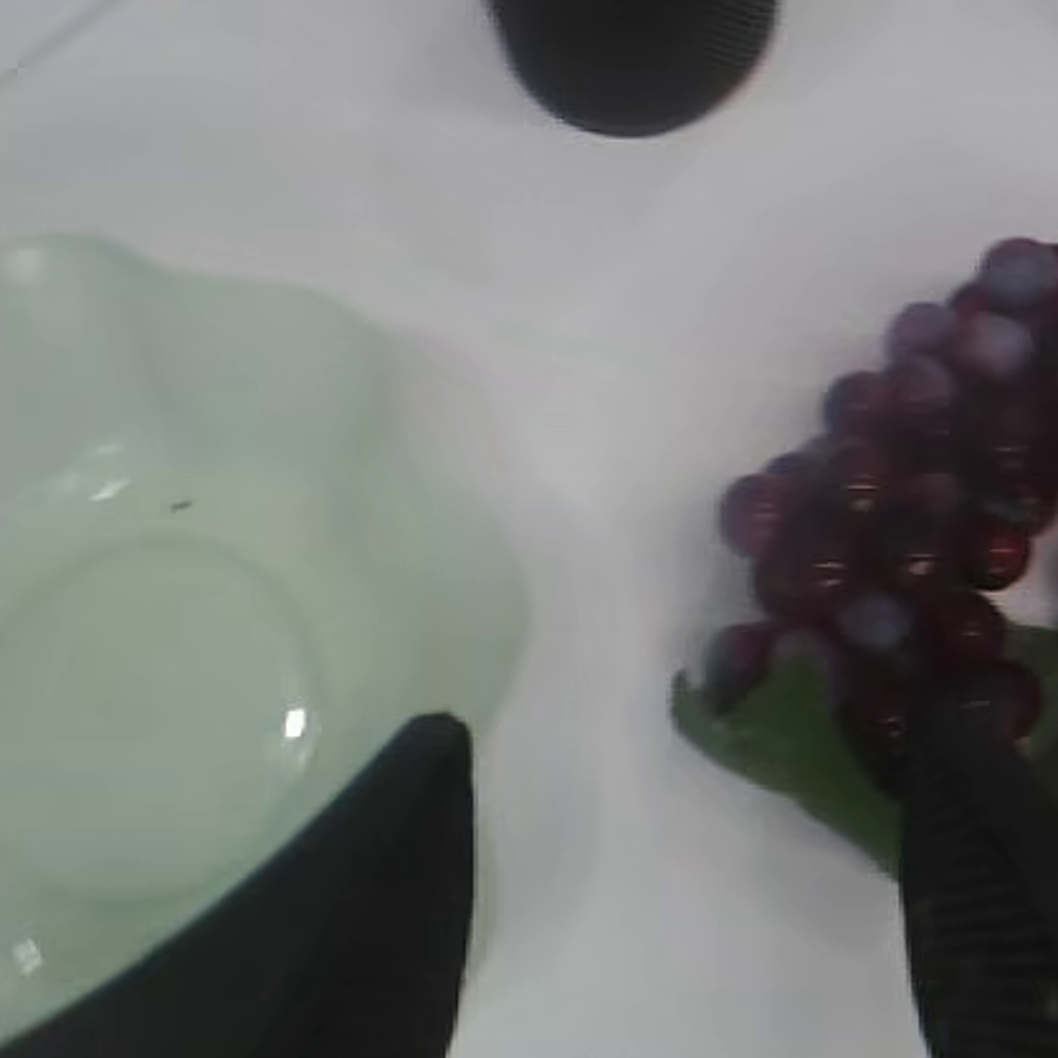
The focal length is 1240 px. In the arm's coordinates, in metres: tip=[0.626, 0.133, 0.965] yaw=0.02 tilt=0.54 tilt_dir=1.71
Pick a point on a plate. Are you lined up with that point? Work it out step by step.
Plate: pixel (168, 575)
Going straight down, the gripper lands at: (727, 738)
Error right in the image ≈ -0.148 m
Error up in the image ≈ 0.038 m
Image right, in the arm's axes = (cos(yaw), sin(yaw)) = (cos(0.02), sin(0.02)) = (1.000, 0.020)
Image up, in the arm's axes = (-sin(yaw), cos(yaw)) = (-0.020, 1.000)
Move = error right * image right + error up * image up = -0.148 * (1.000, 0.020) + 0.038 * (-0.020, 1.000) = (-0.149, 0.035) m
New position = tip + move = (0.626, 0.133) + (-0.149, 0.035) = (0.477, 0.168) m
Length of the move = sqrt((-0.149)^2 + 0.035^2) = 0.153 m
Lined up (within 0.02 m)? 0.153 >= 0.02, so no
